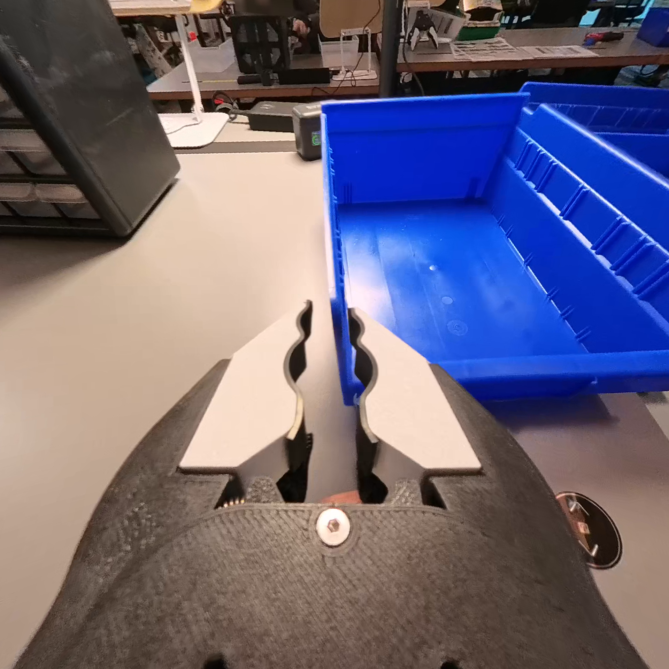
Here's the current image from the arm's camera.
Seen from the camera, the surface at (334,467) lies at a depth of 177 mm.
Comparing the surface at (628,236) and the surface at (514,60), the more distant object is the surface at (514,60).
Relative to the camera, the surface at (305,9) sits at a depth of 1486 mm.
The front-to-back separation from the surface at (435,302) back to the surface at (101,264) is 48 mm.
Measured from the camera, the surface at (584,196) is 220 mm away.
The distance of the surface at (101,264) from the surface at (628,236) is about 461 mm.
